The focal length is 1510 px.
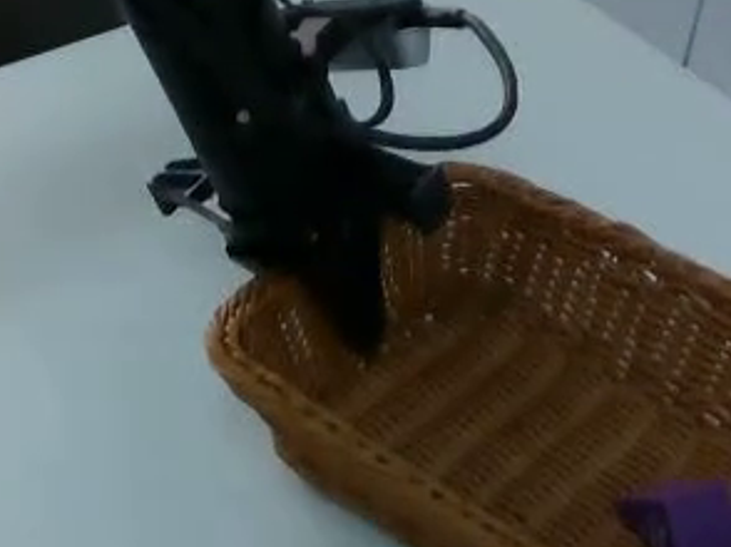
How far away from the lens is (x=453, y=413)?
0.705 metres

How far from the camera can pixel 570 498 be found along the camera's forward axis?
2.196 ft

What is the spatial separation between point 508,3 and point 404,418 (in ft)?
1.306

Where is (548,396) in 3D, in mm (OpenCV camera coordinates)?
(85, 58, 718)

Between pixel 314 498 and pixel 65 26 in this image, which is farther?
pixel 65 26

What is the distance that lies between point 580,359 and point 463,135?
20.0cm

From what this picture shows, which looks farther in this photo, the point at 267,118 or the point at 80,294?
the point at 80,294

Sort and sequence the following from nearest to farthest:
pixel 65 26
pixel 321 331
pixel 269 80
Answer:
1. pixel 269 80
2. pixel 321 331
3. pixel 65 26

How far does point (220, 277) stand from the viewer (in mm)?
785

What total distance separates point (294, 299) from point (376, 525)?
0.356ft

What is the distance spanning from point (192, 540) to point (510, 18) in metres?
0.476

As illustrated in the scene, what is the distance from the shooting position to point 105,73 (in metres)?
0.925

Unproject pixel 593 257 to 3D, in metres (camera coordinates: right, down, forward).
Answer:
(0.104, -0.007, 0.721)

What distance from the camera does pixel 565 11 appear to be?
1007mm

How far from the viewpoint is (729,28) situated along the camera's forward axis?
0.926 metres

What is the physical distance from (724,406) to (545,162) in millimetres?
224

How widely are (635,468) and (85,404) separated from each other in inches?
10.00

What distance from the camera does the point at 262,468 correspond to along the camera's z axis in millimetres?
682

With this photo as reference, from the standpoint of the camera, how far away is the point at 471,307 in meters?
0.762

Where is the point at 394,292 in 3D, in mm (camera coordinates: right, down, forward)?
(14, 9, 748)

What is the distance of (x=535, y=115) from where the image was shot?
916 millimetres

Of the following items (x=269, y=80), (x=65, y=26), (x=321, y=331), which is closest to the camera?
(x=269, y=80)
